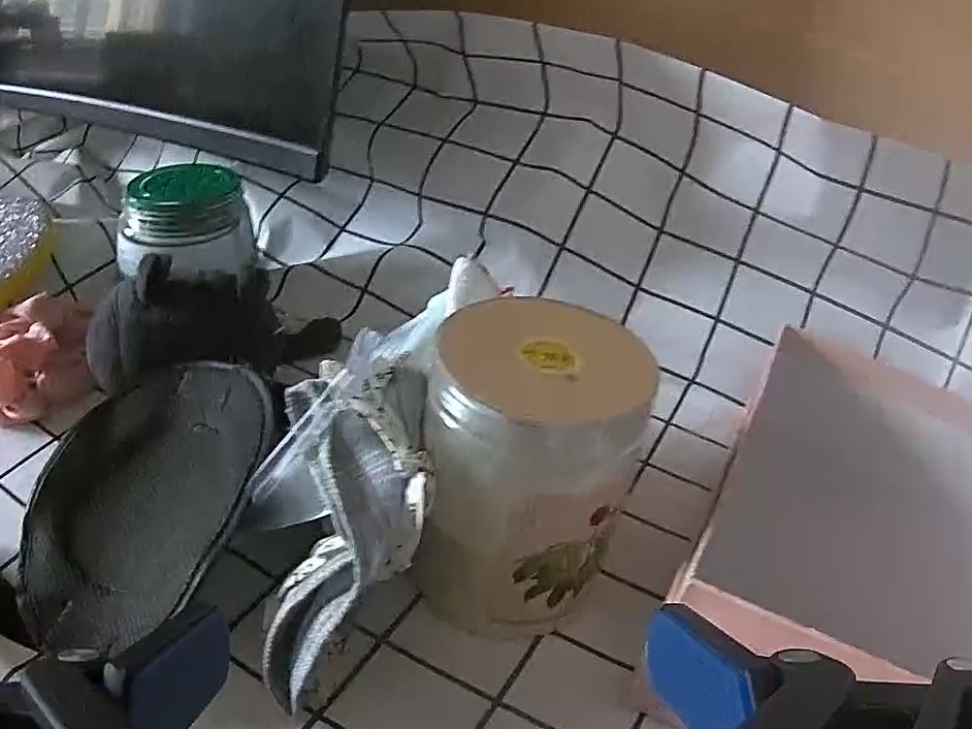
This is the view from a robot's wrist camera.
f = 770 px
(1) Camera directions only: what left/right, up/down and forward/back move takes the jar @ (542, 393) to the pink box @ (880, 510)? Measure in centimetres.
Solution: Right by 19.5 cm, down by 5.3 cm, forward by 11.7 cm.
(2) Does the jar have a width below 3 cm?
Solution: No.
